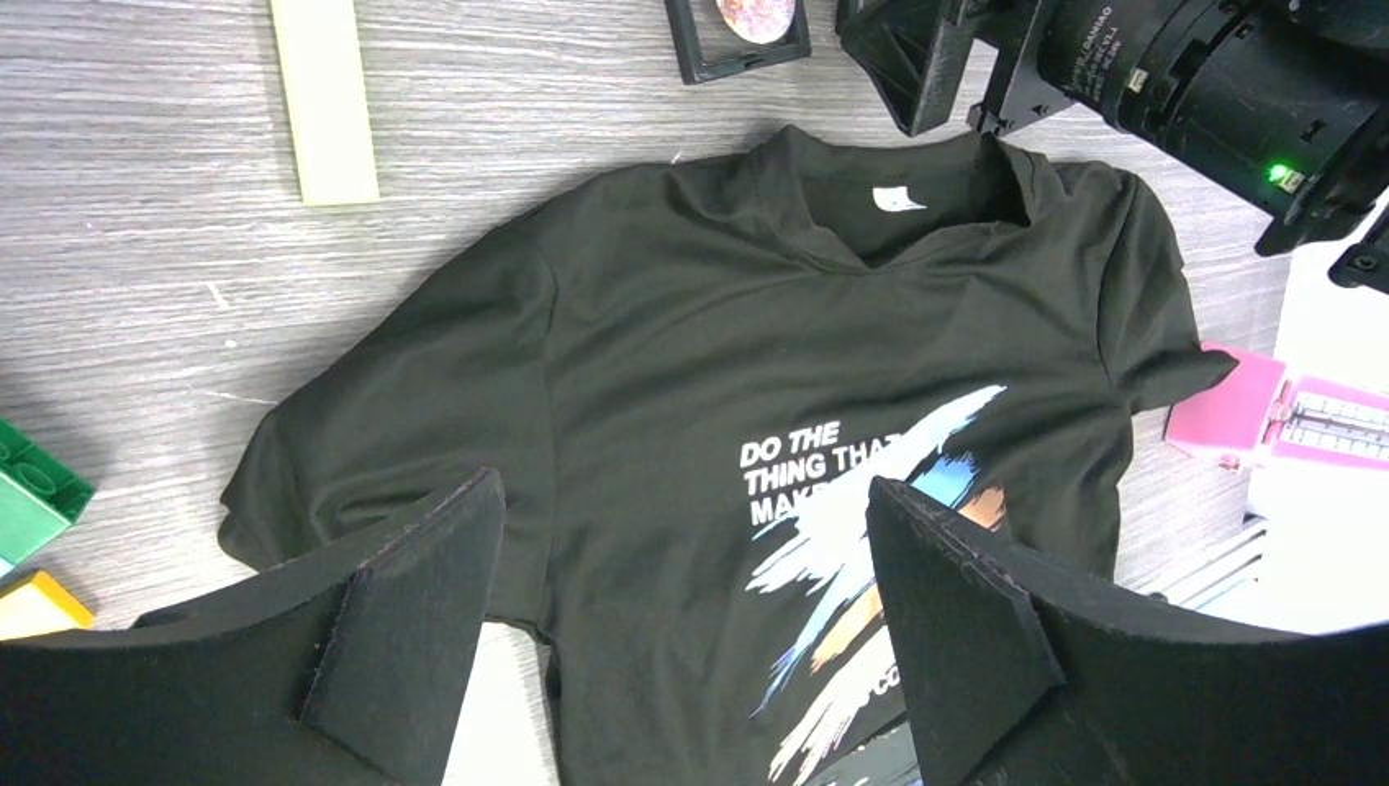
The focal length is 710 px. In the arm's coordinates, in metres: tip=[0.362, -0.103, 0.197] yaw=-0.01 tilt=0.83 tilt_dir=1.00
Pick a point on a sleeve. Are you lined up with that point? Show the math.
Sleeve: pixel (426, 408)
Going straight down, the gripper lands at: (487, 374)
Offset right in the image ≈ -0.025 m
Offset up in the image ≈ -0.010 m
Image right, in the arm's axes = (cos(yaw), sin(yaw)) = (cos(-0.01), sin(-0.01)) = (1.000, -0.010)
Image up, in the arm's axes = (-sin(yaw), cos(yaw)) = (0.010, 1.000)
Move = offset right * image right + offset up * image up = -0.025 * (1.000, -0.010) + (-0.010) * (0.010, 1.000) = (-0.025, -0.010) m
New position = tip + move = (0.362, -0.103) + (-0.025, -0.010) = (0.337, -0.113) m
Distance to move = sqrt((-0.025)^2 + (-0.010)^2) = 0.027 m
Lined up (within 0.02 m)? 0.027 >= 0.02, so no
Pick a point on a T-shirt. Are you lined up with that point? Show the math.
T-shirt: pixel (778, 323)
Going straight down, the gripper lands at: (487, 374)
Offset right in the image ≈ 0.157 m
Offset up in the image ≈ 0.012 m
Image right, in the arm's axes = (cos(yaw), sin(yaw)) = (cos(-0.01), sin(-0.01)) = (1.000, -0.010)
Image up, in the arm's axes = (-sin(yaw), cos(yaw)) = (0.010, 1.000)
Move = offset right * image right + offset up * image up = 0.157 * (1.000, -0.010) + 0.012 * (0.010, 1.000) = (0.157, 0.010) m
New position = tip + move = (0.362, -0.103) + (0.157, 0.010) = (0.519, -0.093) m
Distance to move = sqrt(0.157^2 + 0.010^2) = 0.157 m
Lined up (within 0.02 m)? 0.157 >= 0.02, so no
